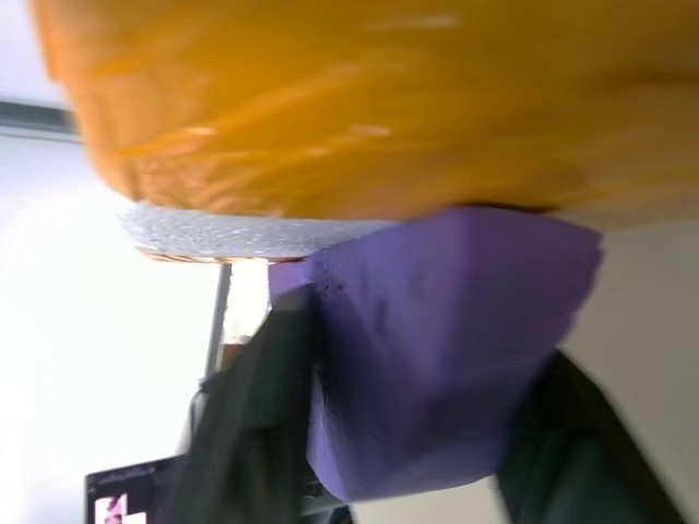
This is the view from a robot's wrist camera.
Which sits in front relative to the camera, the spot at pixel <281, 306> or the spot at pixel <316, 70>? Answer: The spot at pixel <316, 70>.
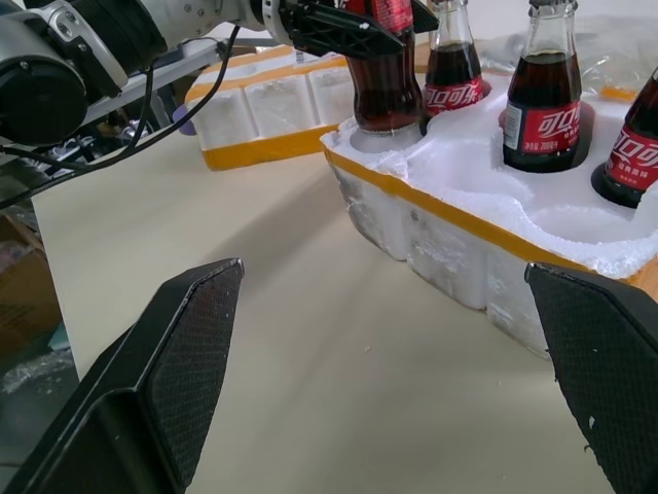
Which sits in front relative to the camera, the spot at pixel <284, 98> or the spot at pixel <342, 274>? Answer: The spot at pixel <342, 274>.
